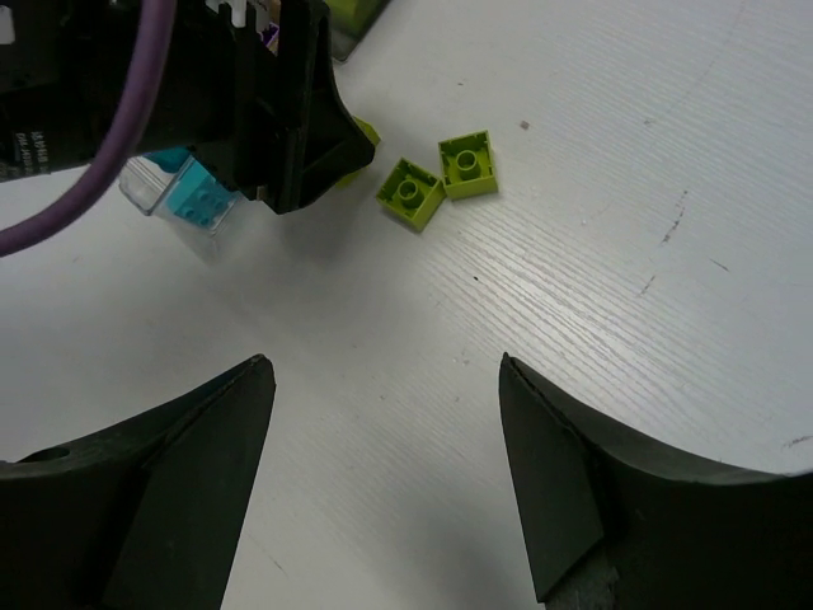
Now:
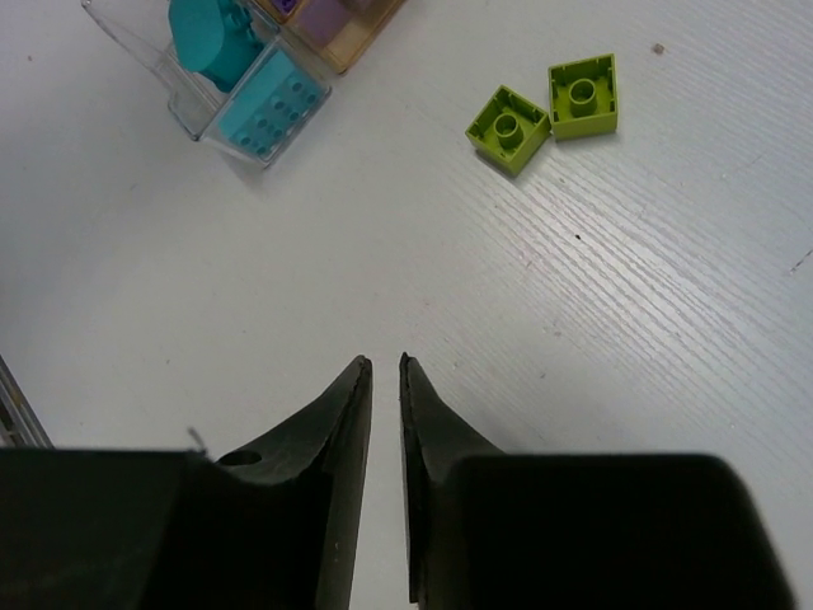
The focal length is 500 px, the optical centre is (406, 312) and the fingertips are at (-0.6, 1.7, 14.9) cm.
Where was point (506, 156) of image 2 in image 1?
[410, 215]
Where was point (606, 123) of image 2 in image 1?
[489, 184]
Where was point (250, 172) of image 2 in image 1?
[199, 241]
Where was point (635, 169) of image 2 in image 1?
[516, 220]
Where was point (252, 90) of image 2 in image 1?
[195, 170]
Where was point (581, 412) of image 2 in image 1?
[491, 428]
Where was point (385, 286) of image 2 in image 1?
[317, 333]
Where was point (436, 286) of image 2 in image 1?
[361, 330]
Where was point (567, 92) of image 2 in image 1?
[454, 161]
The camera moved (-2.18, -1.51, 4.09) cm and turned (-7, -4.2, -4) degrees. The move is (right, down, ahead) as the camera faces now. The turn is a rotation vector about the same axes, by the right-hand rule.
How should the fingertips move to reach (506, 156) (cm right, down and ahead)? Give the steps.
Match in image 1: (410, 215)
Lens distortion: small
Corrected for the turn = (410, 215) rotated by (7, 4.2, 4) degrees = (457, 151)
Disparity in x = 457 - 506 = -49 px
Pixels from centre = 457 - 406 = 51 px
Depth = (focal length * move right - pixels from centre * move ahead) / disparity = (500 * (-2.18) - 51 * 4.09) / (-49) = (-1090 - 208.59) / (-49) = -1298.59 / (-49) = 26.5 cm
Right of the camera = (x - centre x) * depth / focal length = (506 - 406) * 26.5 / 500 = 5.3 cm
Down from the camera = (y - centre y) * depth / focal length = (156 - 312) * 26.5 / 500 = -8.3 cm
From the fingertips = (right, down, depth) - fingertips = (5.3, -8.3, 26.5) - (-0.6, 1.7, 14.9) = (5.9, -10.0, 11.6) cm
Between the fingers? no
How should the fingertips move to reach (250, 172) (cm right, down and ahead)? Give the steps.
Match in image 1: (199, 241)
Lens distortion: small
Corrected for the turn = (199, 241) rotated by (7, 4.2, 4) degrees = (243, 167)
Disparity in x = 243 - 250 = -7 px, too small to triangulate
Estimated depth ≈ 34.9 cm
Right of the camera ≈ -11.0 cm
Down from the camera ≈ -9.9 cm
From the fingertips = (right, down, depth) - fingertips = (-11.0, -9.9, 34.9) - (-0.6, 1.7, 14.9) = (-10.4, -11.6, 20.0) cm
Between the fingers? no
